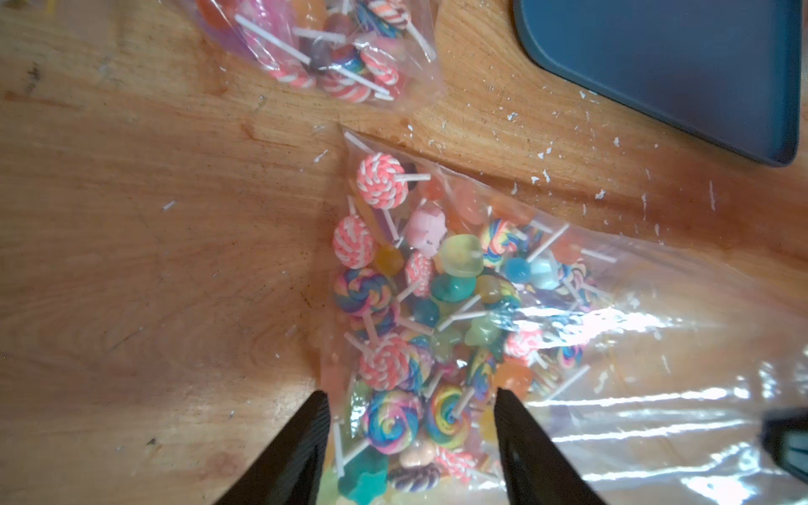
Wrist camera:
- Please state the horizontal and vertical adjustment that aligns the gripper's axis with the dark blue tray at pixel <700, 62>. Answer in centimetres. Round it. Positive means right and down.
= (26, -11)
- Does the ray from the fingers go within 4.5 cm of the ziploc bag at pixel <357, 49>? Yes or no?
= No
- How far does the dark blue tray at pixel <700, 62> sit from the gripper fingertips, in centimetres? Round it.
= 37
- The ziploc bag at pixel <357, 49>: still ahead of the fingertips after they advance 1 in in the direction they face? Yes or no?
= Yes
